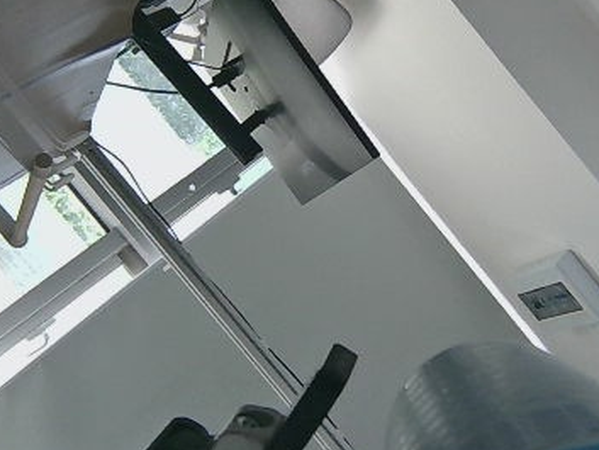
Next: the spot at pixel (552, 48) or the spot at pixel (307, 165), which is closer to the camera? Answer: The spot at pixel (307, 165).
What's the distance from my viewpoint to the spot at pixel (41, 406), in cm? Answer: 240cm.
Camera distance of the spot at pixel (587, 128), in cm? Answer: 230cm.
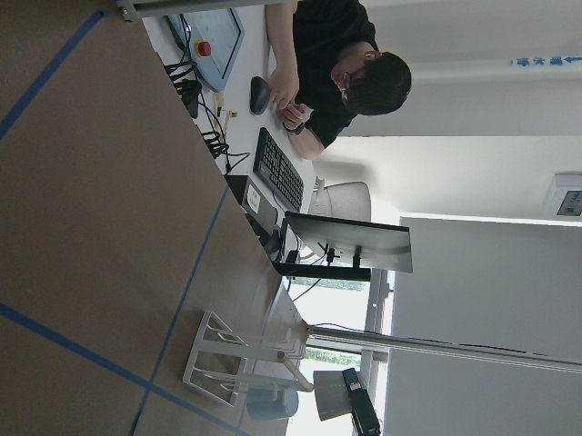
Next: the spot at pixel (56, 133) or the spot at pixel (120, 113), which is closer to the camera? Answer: The spot at pixel (56, 133).
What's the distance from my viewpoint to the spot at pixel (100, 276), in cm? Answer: 54cm.
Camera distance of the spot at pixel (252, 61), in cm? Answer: 118cm.
